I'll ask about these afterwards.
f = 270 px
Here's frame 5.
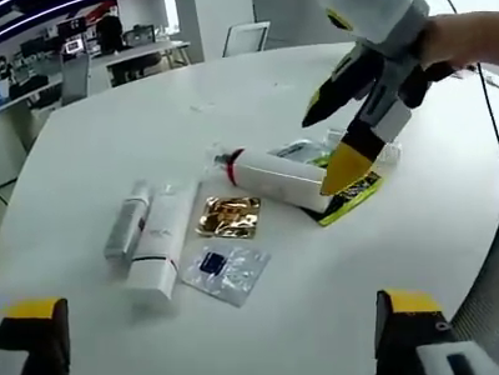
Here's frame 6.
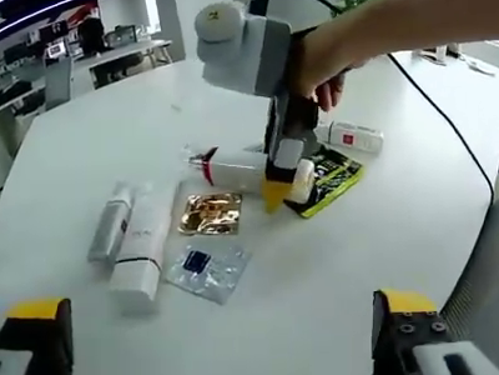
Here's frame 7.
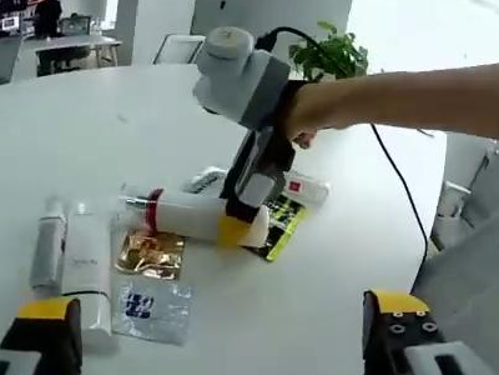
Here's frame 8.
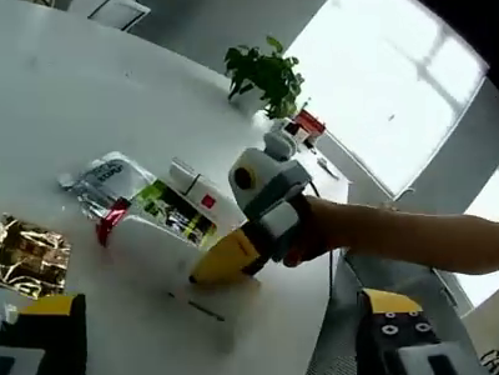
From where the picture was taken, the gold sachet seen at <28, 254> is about 134 millimetres away.
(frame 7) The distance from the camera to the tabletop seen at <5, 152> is 310 millimetres.
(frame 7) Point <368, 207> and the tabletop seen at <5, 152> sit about 646 millimetres from each other.
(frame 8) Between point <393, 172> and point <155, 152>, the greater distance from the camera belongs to point <393, 172>.
